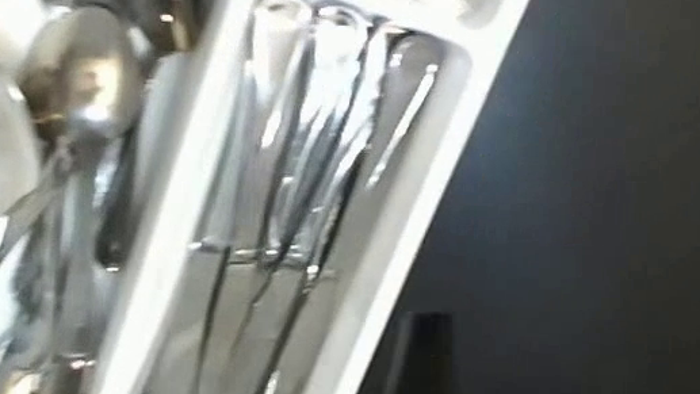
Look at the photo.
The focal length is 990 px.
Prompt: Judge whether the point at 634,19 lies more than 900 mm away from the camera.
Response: No

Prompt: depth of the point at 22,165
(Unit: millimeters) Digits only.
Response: 418

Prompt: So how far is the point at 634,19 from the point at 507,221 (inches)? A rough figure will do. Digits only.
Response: 4

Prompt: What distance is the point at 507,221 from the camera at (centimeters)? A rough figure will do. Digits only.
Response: 46

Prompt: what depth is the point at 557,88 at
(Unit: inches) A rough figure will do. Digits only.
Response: 17

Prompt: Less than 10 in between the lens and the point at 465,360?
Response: No

